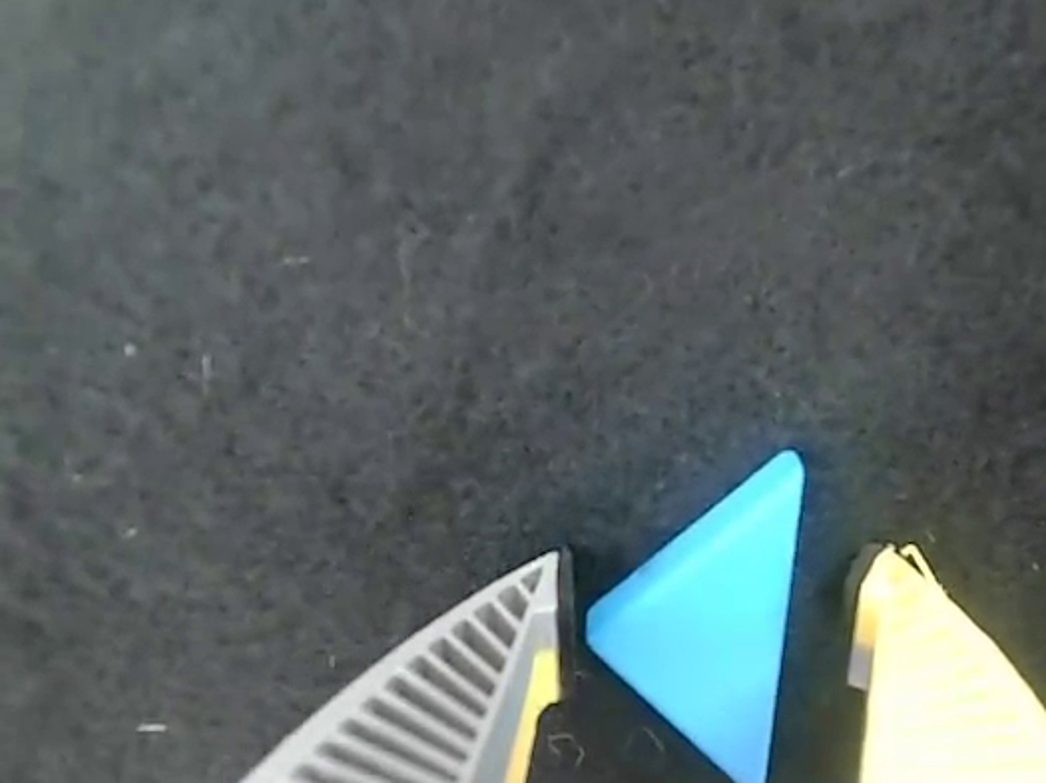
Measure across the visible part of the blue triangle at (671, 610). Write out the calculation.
Real size ≈ 2.5 cm
Edges: (598, 601), (786, 626)
Apparent size = sqrt((786 - 598)^2 + (626 - 601)^2) = 190 px
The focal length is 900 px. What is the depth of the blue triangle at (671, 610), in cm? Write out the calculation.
Depth = focal length * real size / apparent size = 900 * 2.5 / 190 = 11.8 cm
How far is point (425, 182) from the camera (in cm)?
10.1
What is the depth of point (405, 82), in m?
0.097
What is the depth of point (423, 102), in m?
0.098
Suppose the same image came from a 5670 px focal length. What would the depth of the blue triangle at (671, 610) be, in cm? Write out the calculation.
Depth = focal length * real size / apparent size = 5670 * 2.5 / 190 = 74.6 cm
